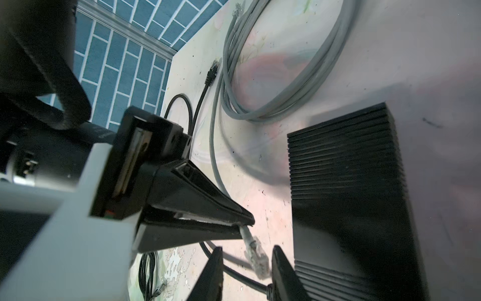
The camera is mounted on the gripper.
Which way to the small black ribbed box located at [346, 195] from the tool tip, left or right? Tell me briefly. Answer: Going by the photo, right.
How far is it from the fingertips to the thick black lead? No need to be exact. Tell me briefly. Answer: roughly 11 cm
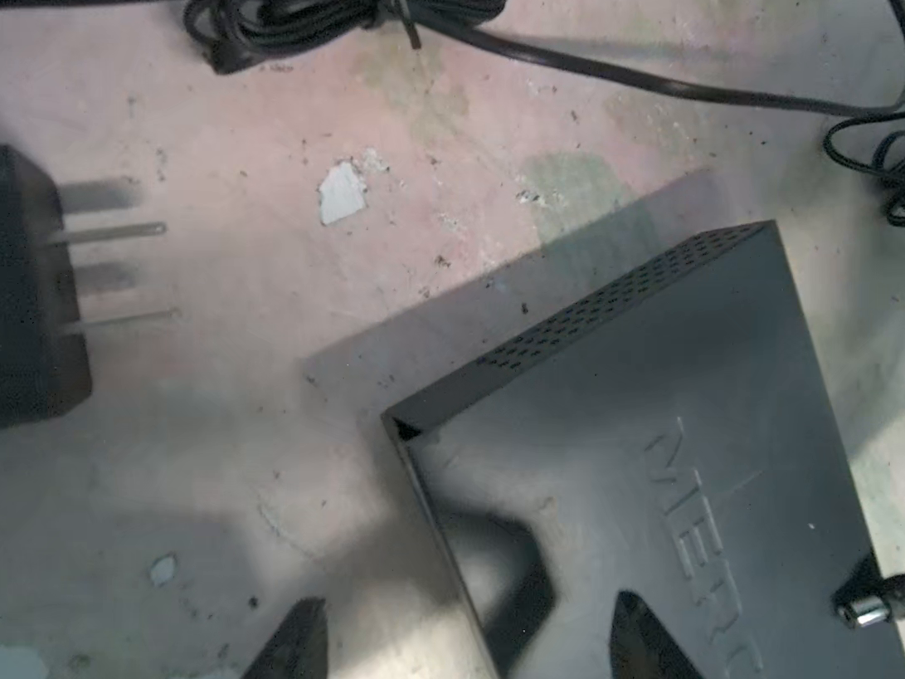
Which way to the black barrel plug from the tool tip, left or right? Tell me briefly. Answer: Going by the photo, right.
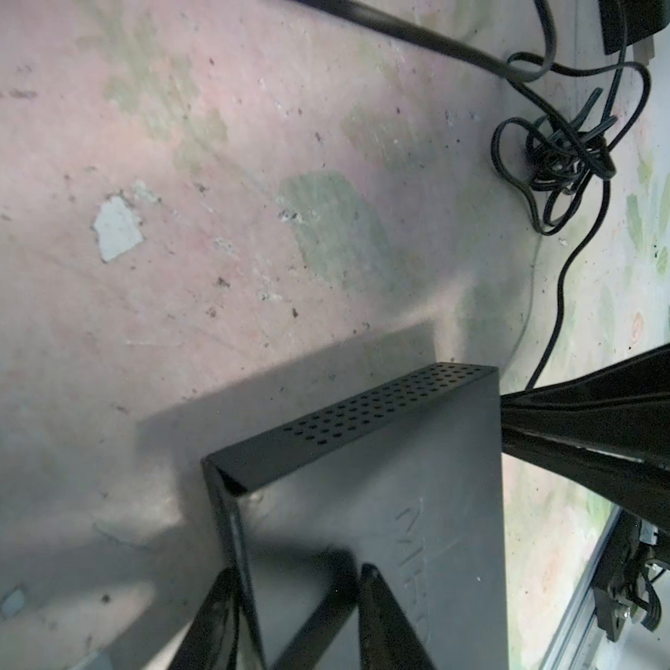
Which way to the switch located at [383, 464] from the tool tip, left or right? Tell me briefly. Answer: Going by the photo, right.
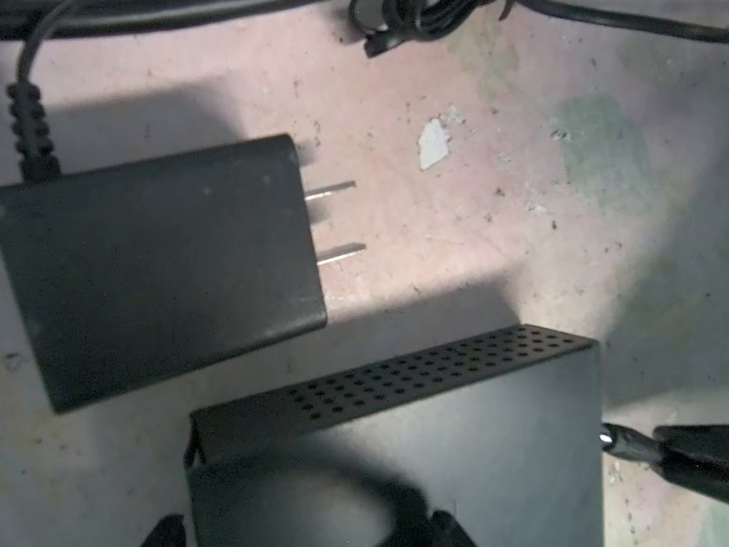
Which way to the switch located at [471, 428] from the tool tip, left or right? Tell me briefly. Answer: Going by the photo, right.
